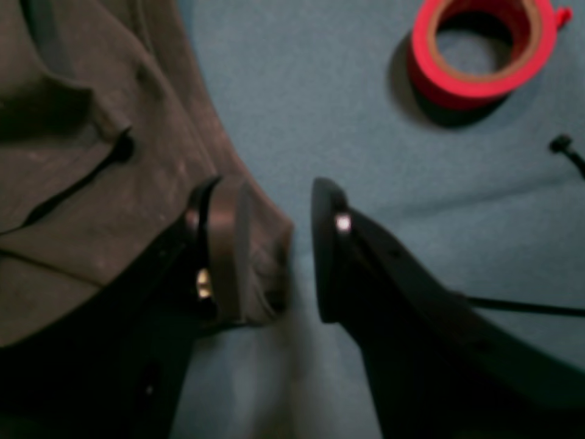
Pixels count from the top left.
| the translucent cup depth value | not found |
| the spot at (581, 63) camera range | 13 centimetres |
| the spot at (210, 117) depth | 15 centimetres |
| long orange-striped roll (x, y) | long orange-striped roll not visible |
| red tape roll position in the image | (481, 55) |
